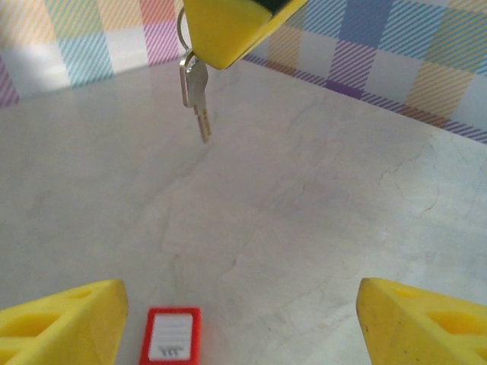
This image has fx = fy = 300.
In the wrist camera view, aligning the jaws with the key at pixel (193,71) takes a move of 0.8 in left and 2.3 in up.
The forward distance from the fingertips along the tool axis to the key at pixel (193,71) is 2.6 in.
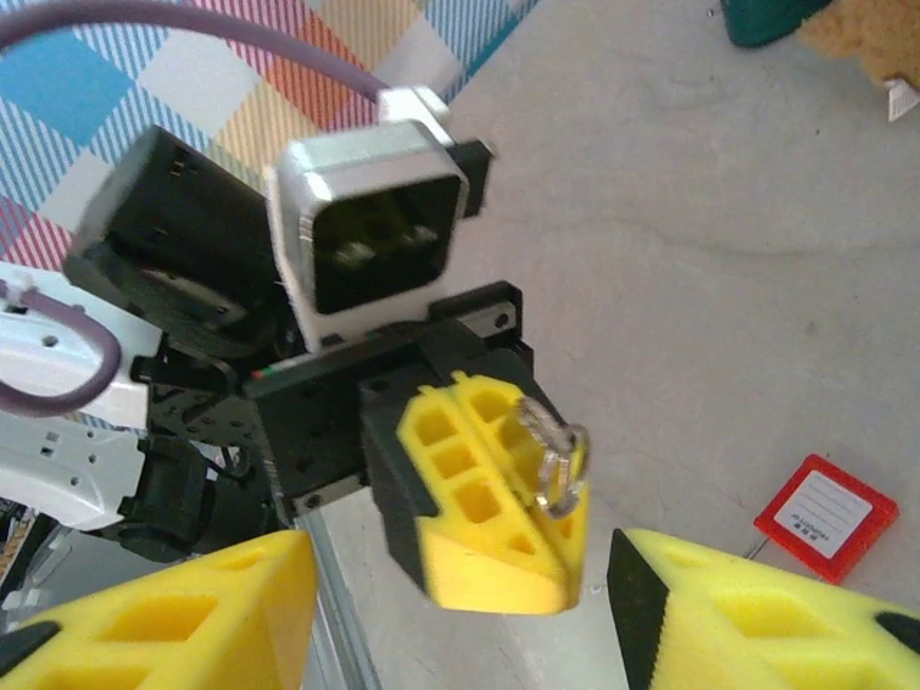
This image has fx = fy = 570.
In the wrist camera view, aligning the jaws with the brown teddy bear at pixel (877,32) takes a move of 8.7 in right and 3.6 in up.
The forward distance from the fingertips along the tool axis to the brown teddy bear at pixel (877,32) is 10.7 in.
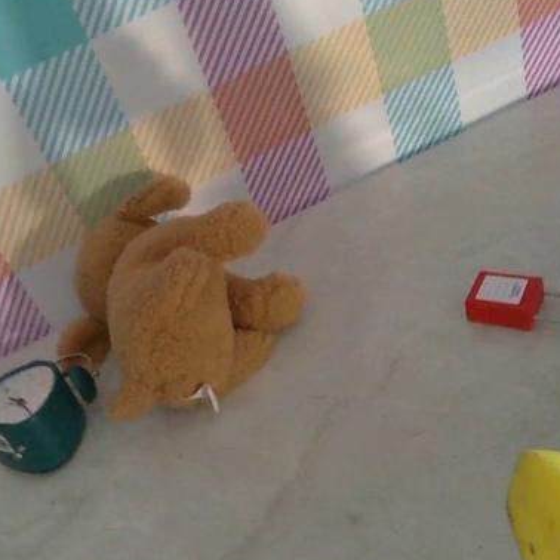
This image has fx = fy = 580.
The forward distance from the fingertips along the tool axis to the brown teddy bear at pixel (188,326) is 11.6 in.
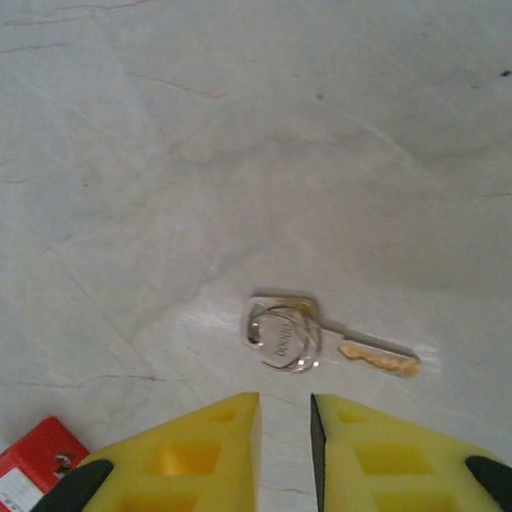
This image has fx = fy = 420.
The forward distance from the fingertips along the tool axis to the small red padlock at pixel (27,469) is 1.6 in.
